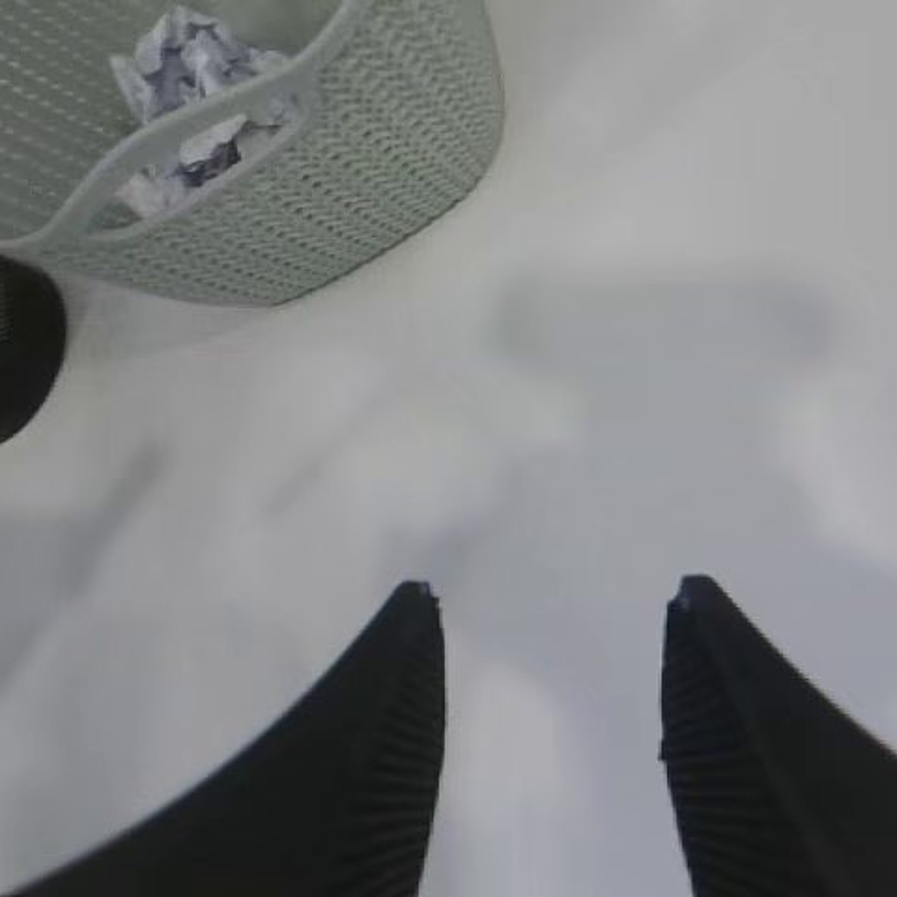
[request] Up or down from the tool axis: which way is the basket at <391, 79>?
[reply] Up.
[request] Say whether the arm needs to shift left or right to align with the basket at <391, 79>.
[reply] Left.
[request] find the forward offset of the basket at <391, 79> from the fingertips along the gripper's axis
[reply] 6 inches.
